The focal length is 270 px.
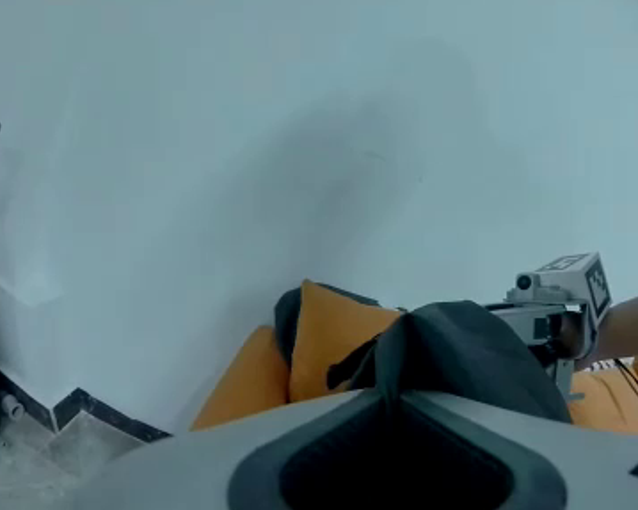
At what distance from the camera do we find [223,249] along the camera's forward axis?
56.6 centimetres

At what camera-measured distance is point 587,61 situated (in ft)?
1.443

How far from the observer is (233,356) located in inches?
23.12

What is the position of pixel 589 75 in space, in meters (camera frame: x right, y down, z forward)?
(0.754, -0.559, 0.448)

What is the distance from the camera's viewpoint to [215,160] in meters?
0.542

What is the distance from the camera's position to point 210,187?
550 mm

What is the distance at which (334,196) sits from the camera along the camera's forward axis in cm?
53.9

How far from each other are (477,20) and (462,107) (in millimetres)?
261

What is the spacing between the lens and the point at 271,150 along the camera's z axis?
53.3 centimetres

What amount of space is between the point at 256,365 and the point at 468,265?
1.604 feet

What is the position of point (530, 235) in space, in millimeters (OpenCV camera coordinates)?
(520, -53, 533)

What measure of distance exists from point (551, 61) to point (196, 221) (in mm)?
980

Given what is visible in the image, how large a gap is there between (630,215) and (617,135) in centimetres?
27.4

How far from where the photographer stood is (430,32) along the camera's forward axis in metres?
0.475

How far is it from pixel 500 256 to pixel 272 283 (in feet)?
1.741

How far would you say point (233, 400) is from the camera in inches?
13.88

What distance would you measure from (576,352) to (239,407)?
41.6 centimetres

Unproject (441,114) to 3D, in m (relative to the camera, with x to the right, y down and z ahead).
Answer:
(0.253, -0.313, 0.504)
